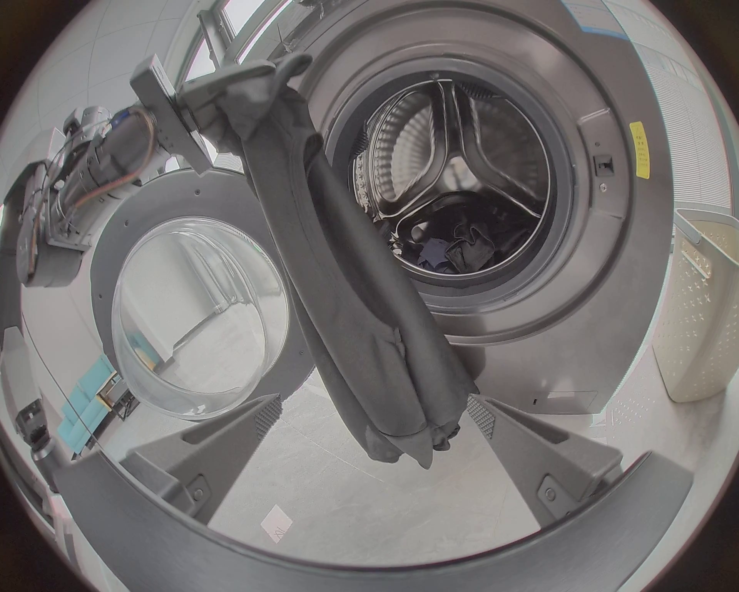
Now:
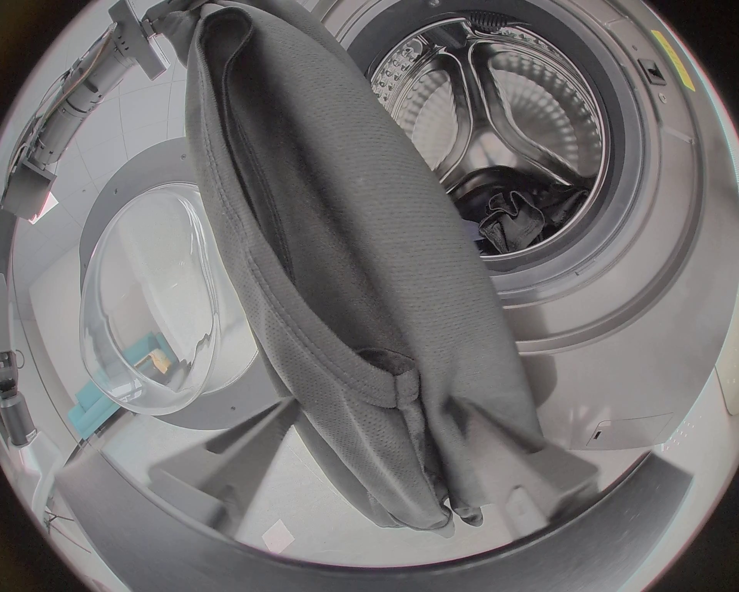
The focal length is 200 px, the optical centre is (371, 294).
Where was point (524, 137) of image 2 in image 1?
[489, 165]
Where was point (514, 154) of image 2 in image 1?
[478, 180]
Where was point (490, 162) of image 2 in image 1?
[458, 183]
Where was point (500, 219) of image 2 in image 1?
[461, 245]
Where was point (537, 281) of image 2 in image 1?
[478, 303]
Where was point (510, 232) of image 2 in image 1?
[468, 256]
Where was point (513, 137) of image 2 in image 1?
[480, 163]
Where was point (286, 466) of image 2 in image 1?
[293, 443]
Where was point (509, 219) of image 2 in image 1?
[468, 245]
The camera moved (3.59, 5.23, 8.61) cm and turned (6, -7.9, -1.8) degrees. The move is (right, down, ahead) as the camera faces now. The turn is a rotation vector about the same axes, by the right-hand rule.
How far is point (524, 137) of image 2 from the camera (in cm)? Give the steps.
Match in image 1: (489, 165)
Lens distortion: too large to triangulate
Estimated depth: about 24.6 cm
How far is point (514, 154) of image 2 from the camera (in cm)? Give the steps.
Match in image 1: (478, 180)
Lens distortion: too large to triangulate
Estimated depth: about 27.3 cm
